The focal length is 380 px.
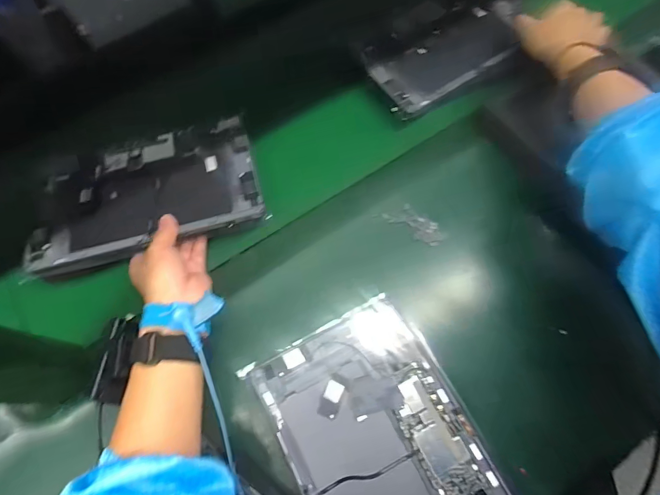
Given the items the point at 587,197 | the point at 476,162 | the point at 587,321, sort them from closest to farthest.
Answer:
the point at 587,197 → the point at 587,321 → the point at 476,162

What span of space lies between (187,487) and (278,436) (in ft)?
0.364

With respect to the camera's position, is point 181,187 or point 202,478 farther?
point 181,187

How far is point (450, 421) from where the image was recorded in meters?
0.372

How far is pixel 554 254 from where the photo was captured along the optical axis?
1.457 feet

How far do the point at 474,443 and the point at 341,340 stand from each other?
0.155 metres

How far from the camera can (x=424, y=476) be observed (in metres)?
0.358

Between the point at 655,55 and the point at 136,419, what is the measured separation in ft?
2.505

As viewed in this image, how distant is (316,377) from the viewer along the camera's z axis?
0.383 meters

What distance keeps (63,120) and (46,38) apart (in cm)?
10.9

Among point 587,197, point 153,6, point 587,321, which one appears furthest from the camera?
point 153,6

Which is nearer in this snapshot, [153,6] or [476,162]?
[476,162]

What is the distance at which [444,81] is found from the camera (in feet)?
1.688

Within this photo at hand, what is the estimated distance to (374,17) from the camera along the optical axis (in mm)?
566

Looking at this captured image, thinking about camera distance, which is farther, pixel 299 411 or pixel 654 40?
pixel 654 40

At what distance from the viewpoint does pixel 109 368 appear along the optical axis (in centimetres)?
30.2

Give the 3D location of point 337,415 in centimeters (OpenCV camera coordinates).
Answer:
(0.7, 16.3, 37.3)

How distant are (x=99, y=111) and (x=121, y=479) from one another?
0.521 meters

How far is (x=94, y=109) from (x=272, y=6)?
0.312m

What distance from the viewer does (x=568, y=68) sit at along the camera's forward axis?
1.364ft

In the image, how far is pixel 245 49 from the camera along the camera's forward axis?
624 mm

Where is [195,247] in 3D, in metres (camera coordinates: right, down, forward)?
(-0.152, 0.000, 0.427)

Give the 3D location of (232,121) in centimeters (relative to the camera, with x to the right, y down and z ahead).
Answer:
(-12.5, -16.0, 48.7)
